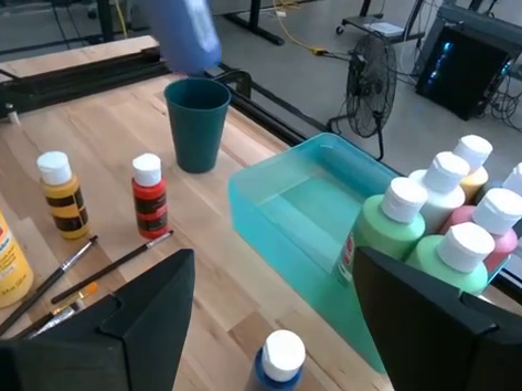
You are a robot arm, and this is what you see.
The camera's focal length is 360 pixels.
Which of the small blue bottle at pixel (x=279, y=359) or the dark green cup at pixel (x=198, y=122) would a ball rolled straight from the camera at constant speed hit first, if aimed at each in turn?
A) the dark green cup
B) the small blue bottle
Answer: B)
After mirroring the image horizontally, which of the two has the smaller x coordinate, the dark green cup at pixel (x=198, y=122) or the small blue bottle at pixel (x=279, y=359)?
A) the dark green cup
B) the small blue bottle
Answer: B)
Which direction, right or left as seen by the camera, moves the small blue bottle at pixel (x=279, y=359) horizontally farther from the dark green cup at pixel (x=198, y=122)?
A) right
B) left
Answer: A)
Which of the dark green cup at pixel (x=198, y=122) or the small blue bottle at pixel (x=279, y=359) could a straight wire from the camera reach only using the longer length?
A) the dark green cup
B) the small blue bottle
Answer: A)
